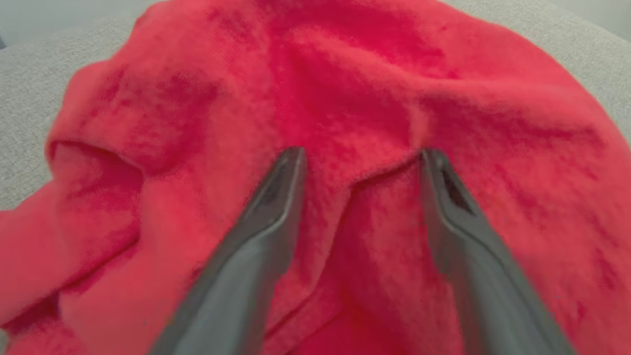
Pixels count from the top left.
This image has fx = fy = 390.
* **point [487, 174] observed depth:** 3.8 in.
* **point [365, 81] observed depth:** 3.7 in.
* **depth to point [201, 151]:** 3.7 in.
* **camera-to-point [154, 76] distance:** 3.4 in.
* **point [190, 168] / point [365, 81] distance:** 1.9 in.
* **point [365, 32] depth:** 3.7 in.
